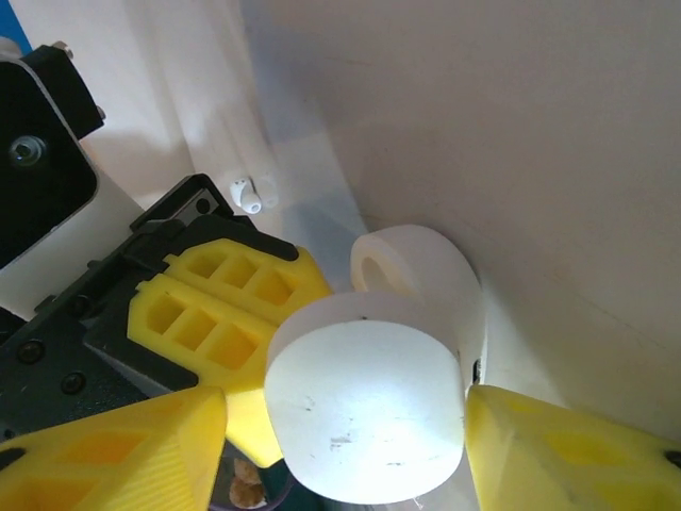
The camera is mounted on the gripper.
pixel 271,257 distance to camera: 4.7 inches
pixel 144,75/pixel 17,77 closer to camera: pixel 17,77
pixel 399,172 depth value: 4.3 inches
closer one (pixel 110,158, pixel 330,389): pixel 330,389
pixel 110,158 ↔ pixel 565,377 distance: 24.4 inches
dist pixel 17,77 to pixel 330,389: 4.0 inches
